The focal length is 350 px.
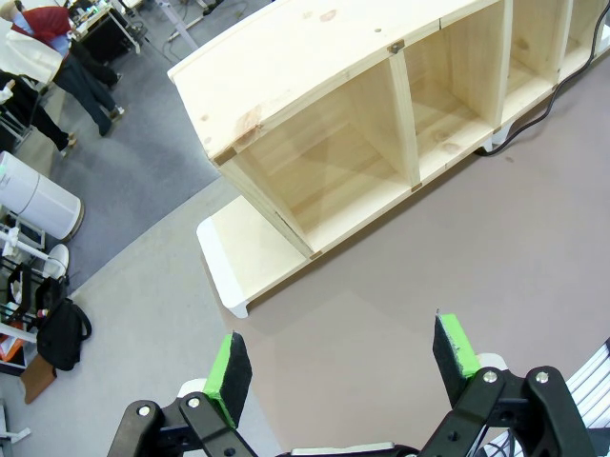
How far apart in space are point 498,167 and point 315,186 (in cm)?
37.5

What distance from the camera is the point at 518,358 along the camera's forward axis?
44.7 centimetres

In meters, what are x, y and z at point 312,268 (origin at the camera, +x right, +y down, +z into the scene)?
(0.025, 0.055, 0.586)

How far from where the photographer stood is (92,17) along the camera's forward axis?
7.980 ft

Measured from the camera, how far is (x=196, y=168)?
1.787 metres

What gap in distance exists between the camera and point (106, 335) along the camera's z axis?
133.6 cm

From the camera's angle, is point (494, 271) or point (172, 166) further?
point (172, 166)

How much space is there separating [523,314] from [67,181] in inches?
105.11

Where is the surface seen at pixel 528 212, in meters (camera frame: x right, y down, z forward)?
(0.437, -0.044, 0.552)

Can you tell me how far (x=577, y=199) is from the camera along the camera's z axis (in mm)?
541

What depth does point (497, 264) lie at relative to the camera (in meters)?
0.524

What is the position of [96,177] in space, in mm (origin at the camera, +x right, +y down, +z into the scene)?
(-1334, -389, 2018)

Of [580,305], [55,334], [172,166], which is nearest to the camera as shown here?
[580,305]

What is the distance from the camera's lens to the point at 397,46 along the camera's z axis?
32.8cm

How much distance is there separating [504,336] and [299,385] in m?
0.336

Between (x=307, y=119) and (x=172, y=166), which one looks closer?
(x=307, y=119)

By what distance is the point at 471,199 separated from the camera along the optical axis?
0.588 m

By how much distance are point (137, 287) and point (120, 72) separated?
230.4cm

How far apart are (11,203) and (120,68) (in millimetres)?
1868

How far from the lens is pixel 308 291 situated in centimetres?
56.7

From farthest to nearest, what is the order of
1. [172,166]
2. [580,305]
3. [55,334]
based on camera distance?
[172,166] → [55,334] → [580,305]

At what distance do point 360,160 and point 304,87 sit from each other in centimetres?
28.1

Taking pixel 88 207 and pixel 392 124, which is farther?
pixel 88 207
